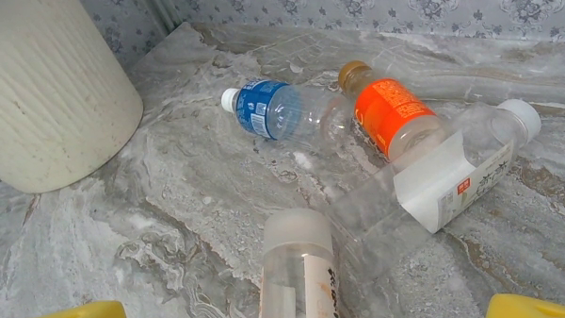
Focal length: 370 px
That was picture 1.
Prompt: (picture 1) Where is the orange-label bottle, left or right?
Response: right

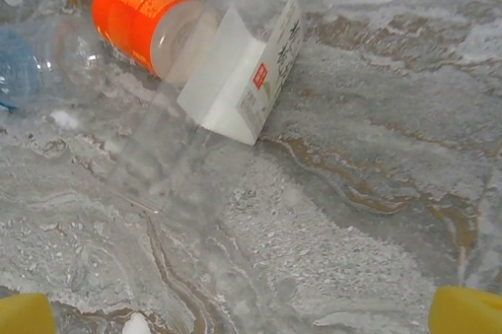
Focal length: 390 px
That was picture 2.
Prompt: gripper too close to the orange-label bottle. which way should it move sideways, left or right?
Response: right

